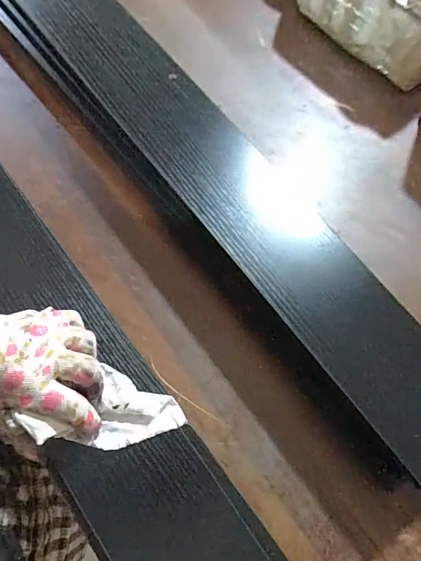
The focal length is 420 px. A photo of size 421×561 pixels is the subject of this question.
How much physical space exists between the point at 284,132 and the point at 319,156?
54 mm

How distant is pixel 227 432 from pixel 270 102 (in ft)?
1.340

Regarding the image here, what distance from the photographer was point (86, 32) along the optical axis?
511mm

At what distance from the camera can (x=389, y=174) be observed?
531 millimetres

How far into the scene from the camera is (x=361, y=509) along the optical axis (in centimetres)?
37.8

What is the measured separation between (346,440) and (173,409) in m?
0.186

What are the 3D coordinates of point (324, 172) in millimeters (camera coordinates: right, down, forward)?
(134, -122, 526)

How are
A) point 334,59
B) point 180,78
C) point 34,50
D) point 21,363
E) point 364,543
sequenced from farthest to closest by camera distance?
point 334,59 > point 34,50 > point 180,78 > point 364,543 > point 21,363

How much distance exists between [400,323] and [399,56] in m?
0.345

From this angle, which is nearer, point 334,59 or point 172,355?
point 172,355

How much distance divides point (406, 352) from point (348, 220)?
186mm

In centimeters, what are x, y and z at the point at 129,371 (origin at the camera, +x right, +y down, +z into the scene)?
(-7.0, 8.0, 34.2)

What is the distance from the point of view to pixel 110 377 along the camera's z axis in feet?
1.090

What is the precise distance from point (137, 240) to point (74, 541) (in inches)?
16.39

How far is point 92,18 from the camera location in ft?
1.701

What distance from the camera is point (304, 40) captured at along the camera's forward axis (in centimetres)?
61.7

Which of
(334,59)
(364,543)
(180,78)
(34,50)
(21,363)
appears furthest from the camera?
(334,59)

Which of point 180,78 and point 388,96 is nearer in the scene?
point 180,78

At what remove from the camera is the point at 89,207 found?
0.512 m

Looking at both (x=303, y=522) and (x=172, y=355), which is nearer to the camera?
(x=303, y=522)

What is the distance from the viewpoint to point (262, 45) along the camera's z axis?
2.020 ft

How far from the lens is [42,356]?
0.288m

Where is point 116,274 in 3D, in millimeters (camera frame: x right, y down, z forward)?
(-108, -3, 472)
